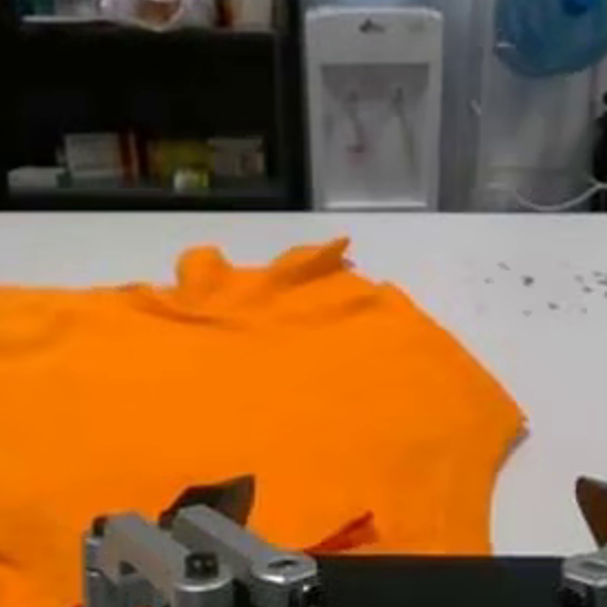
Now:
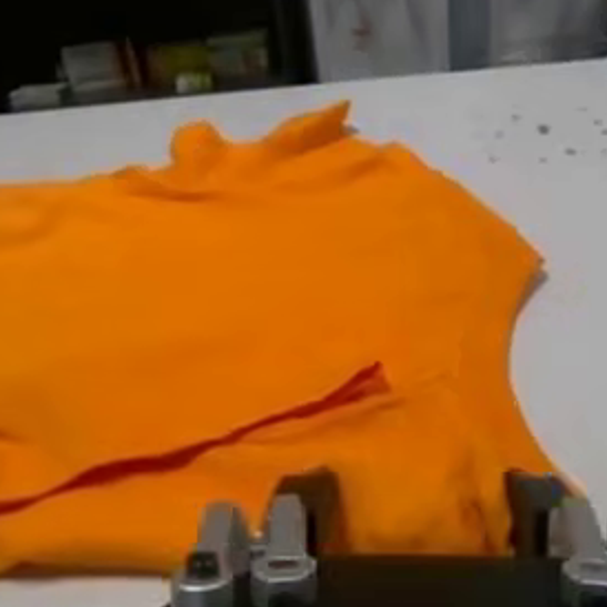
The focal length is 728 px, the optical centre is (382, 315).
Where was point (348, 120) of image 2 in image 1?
[347, 254]
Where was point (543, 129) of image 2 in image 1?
[528, 280]
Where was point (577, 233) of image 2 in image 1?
[557, 391]
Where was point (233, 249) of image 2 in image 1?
[233, 377]
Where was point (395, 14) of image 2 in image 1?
[390, 136]
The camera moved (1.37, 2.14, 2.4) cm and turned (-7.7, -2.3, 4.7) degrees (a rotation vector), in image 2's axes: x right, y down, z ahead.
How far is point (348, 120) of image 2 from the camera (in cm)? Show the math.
Match in image 1: (347, 254)
Lens distortion: small
Corrected for the turn = (347, 254) rotated by (7.7, 2.3, -4.7) degrees = (367, 156)
Parallax in y = 156 - 120 = 36 px
Pixels from centre = 156 - 315 = -159 px
Depth = (focal length * move down - pixels from centre * move ahead) / parallax = (728 * 2.14 - (-159) * 2.4) / 36 = (1557.92 - (-381.6)) / 36 = 1939.52 / 36 = 53.9 cm
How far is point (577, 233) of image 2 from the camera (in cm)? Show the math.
Match in image 1: (557, 391)
Lens distortion: small
Corrected for the turn = (557, 391) rotated by (7.7, 2.3, -4.7) degrees = (589, 277)
Parallax in y = 277 - 233 = 44 px
Pixels from centre = 277 - 315 = -38 px
Depth = (focal length * move down - pixels from centre * move ahead) / parallax = (728 * 2.14 - (-38) * 2.4) / 44 = (1557.92 - (-91.2)) / 44 = 1649.12 / 44 = 37.5 cm
